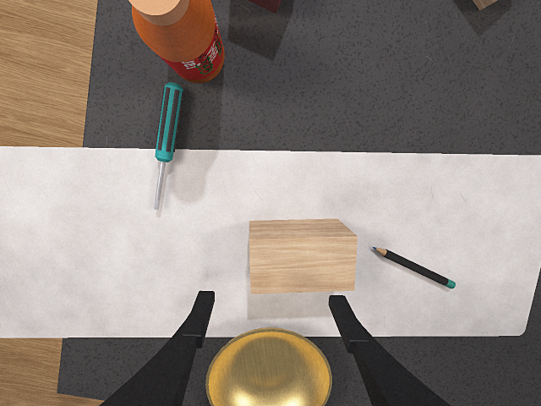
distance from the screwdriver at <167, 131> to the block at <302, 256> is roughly 15.8 centimeters
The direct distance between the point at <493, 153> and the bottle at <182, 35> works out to 30.1 centimeters.
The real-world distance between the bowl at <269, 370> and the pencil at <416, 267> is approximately 19.5 centimeters.
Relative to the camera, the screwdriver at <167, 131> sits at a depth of 24.5 centimeters.
